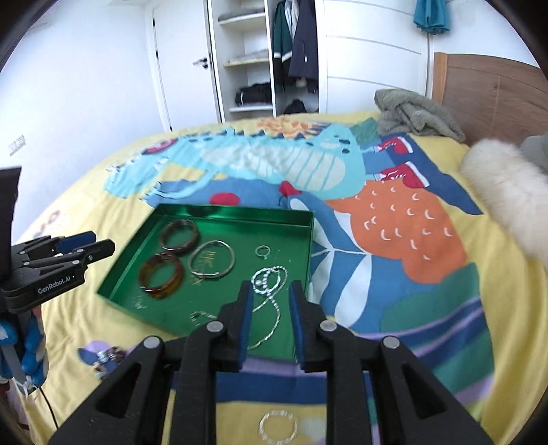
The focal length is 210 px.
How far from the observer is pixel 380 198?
35.8cm

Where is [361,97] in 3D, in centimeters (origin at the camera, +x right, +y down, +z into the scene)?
(57.9, -84.9, 105.4)

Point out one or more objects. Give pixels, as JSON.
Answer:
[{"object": "bead bracelet", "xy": [106, 356]}, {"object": "silver hoop", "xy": [277, 426]}]

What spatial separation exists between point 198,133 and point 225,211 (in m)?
0.690

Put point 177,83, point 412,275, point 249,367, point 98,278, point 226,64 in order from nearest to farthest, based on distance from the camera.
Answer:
point 249,367 < point 412,275 < point 98,278 < point 226,64 < point 177,83

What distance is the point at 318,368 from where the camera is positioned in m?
0.065

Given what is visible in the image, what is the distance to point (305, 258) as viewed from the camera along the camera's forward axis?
0.292 metres

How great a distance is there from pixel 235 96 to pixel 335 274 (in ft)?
5.500

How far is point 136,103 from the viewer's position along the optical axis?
5.332 ft

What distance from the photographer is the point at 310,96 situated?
4.557ft

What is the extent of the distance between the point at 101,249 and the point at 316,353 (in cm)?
21.3

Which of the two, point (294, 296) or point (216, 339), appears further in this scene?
point (294, 296)

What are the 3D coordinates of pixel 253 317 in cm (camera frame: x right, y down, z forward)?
(-2.1, 10.4, 23.7)

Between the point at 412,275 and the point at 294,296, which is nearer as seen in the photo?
the point at 294,296

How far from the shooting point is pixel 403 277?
228mm

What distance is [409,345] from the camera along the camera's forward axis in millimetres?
166

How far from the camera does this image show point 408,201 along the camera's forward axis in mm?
313

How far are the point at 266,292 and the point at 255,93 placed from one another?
1553 mm
